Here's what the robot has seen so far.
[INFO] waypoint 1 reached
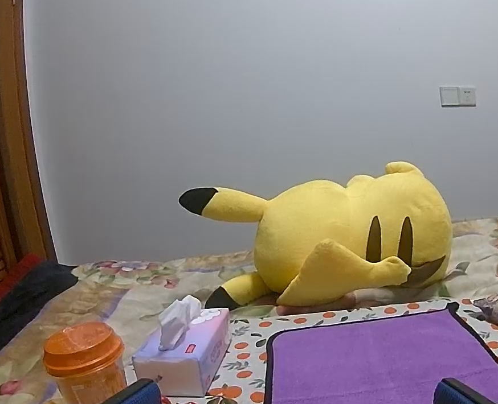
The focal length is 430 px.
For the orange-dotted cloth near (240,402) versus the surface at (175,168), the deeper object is the surface at (175,168).
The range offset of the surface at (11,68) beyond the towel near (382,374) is one hundred twenty-nine centimetres.
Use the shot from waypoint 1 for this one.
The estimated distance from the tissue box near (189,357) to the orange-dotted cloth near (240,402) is eight centimetres.
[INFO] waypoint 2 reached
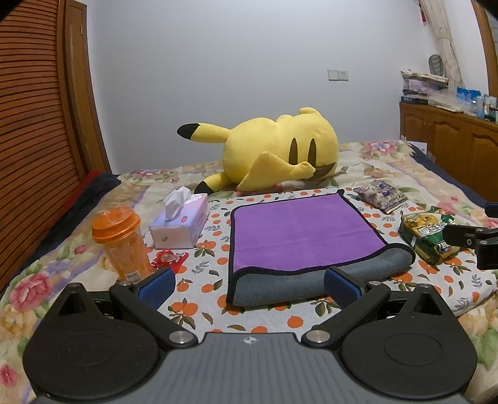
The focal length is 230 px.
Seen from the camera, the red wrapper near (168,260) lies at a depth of forty centimetres.
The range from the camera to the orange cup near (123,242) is thirty centimetres.
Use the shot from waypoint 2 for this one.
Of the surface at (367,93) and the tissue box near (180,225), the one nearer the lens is the tissue box near (180,225).
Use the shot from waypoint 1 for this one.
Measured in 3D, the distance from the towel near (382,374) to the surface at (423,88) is one hundred fifty-eight centimetres.
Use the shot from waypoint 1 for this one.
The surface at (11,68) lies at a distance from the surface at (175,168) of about ninety-eight centimetres.
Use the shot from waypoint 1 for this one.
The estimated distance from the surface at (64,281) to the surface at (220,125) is one hundred eight centimetres.
